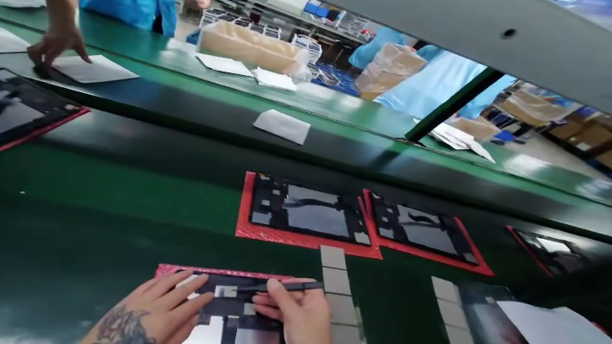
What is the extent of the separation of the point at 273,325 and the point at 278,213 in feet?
0.72

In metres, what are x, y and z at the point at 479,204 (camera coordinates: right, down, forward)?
(0.587, 0.144, 1.034)

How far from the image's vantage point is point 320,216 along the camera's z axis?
56.3cm

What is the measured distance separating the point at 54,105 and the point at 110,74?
23.1cm

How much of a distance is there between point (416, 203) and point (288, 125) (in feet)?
1.52

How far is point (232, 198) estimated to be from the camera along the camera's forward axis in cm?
49.8

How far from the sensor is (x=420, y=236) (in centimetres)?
67.9

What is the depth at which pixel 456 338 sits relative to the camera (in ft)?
1.63

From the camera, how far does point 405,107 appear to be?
161.8cm

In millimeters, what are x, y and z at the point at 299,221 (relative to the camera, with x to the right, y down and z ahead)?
(-16, 124, 524)

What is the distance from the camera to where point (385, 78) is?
3534mm

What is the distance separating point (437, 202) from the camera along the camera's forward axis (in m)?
0.88

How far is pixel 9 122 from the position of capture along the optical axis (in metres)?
0.40

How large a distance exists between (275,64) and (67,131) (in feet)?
3.24

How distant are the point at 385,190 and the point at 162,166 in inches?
22.63

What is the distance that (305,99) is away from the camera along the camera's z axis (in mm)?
1094

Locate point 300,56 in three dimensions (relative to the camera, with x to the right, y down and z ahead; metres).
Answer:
(-0.030, -0.774, 1.306)

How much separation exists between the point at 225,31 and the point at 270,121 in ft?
3.42
